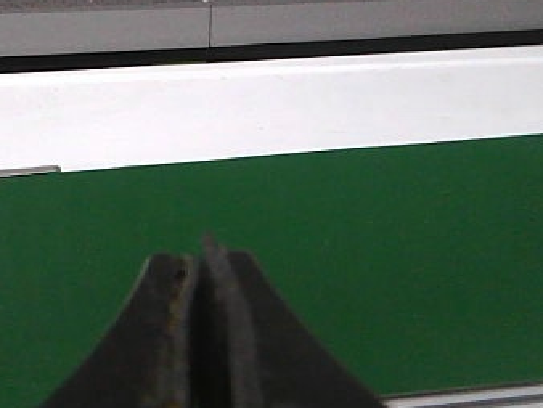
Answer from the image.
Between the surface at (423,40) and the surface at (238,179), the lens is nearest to the surface at (238,179).
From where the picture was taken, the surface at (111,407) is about 3.0 inches away.
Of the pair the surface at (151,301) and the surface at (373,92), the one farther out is the surface at (373,92).
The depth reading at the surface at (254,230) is 15.7 inches.
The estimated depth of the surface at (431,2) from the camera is 24.1 inches.
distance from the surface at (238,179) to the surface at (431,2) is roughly 10.9 inches
